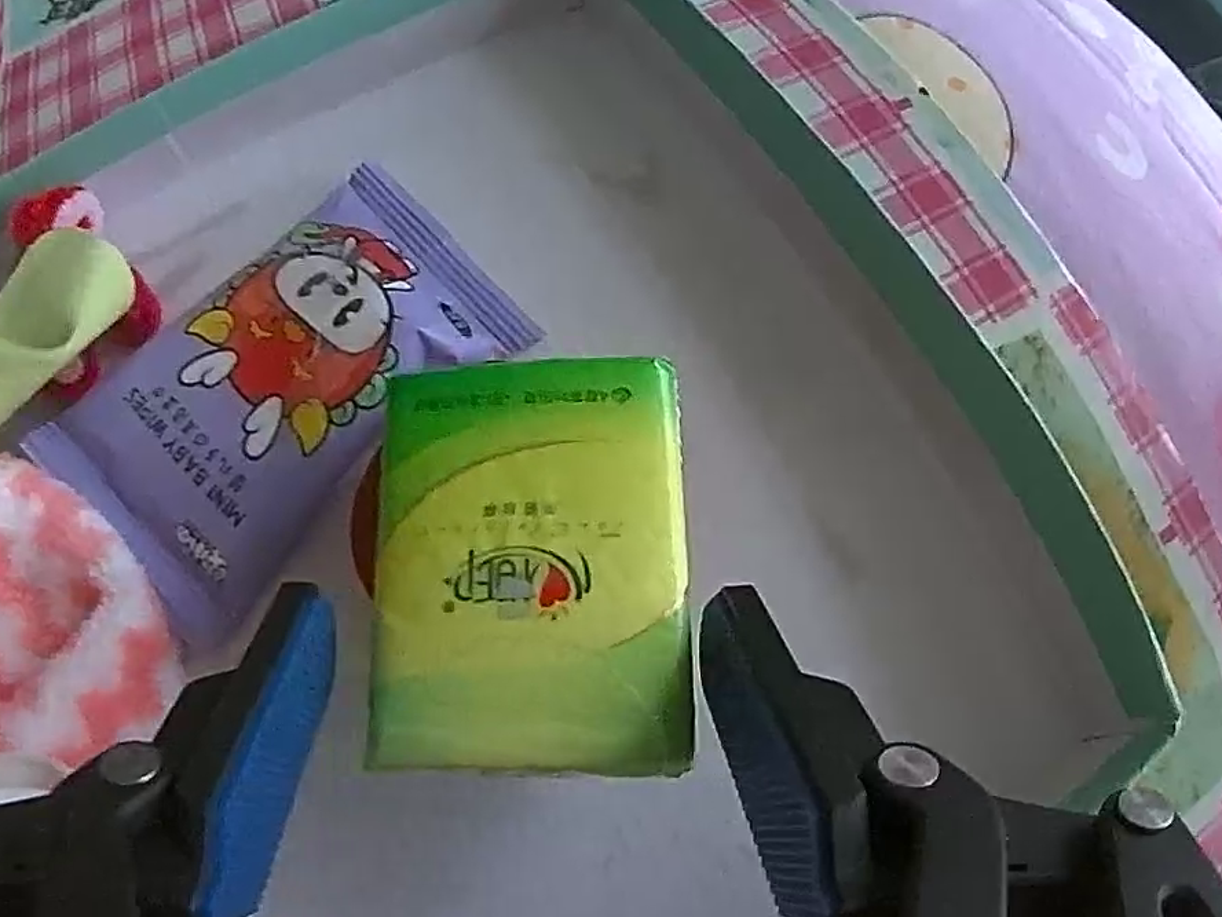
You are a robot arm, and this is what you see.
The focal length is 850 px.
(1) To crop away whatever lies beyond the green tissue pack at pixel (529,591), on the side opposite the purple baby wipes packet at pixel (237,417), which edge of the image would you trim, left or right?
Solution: Right
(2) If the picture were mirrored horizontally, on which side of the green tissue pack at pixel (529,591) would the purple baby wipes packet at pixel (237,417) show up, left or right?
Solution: Right
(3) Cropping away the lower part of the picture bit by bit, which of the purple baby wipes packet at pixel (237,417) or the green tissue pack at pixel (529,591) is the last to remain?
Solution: The purple baby wipes packet
